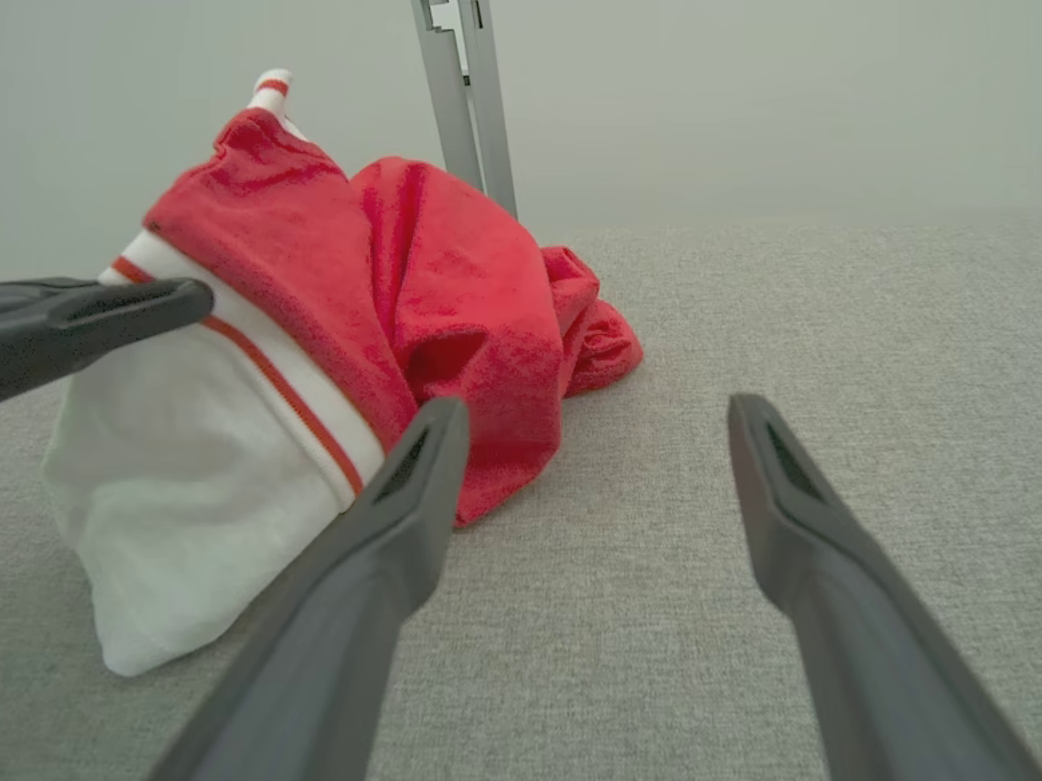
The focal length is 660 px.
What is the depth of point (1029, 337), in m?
0.311
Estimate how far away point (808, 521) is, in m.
0.081
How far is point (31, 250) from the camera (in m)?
0.862
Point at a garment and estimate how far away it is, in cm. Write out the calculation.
Position in the image: (397, 302)
Opposite edges: (99, 633), (475, 190)
Size in pixels = √((475 − 99)² + (633 − 190)²) = 581 px
Actual size ≈ 18.9 cm
Distance from the camera = focal length × actual size ÷ size in pixels = 660 × 18.9 ÷ 581 = 21.5 cm
